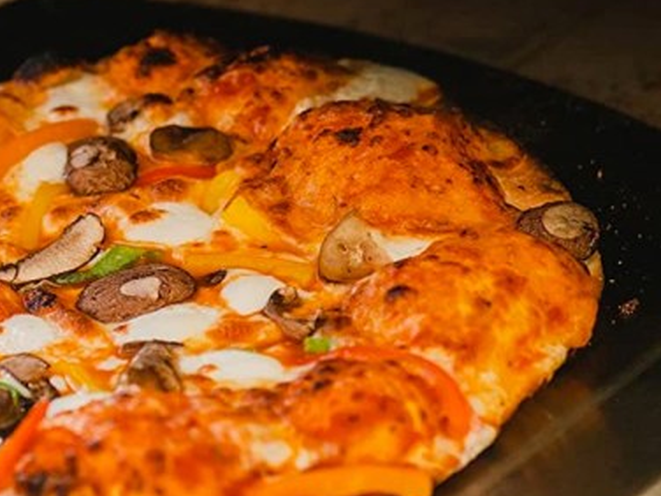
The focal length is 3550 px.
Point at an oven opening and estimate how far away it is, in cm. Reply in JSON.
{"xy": [528, 13], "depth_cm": 113.8}
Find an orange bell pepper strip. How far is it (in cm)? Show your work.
Location: (341, 486)
Endpoints: (248, 493), (431, 481)
Span in the image = √((431 - 248)² + (493 - 481)²) = 183 px
Actual span ≈ 4.5 cm
Distance = focal length · actual span / span in the image = 3550 · 4.5 / 183 = 87.3 cm
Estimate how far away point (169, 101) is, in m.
1.031
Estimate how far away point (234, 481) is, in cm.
86.5
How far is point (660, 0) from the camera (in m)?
1.148
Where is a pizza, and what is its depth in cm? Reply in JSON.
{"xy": [94, 313], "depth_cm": 93.2}
